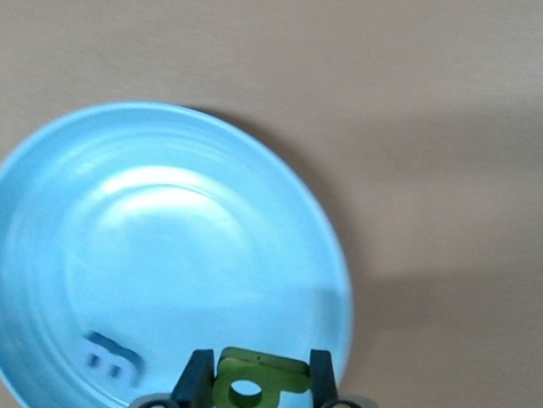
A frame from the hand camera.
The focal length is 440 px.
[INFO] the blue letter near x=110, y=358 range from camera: 246 millimetres
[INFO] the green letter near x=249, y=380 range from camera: 146 millimetres
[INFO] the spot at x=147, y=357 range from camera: 250 millimetres
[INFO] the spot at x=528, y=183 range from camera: 209 millimetres
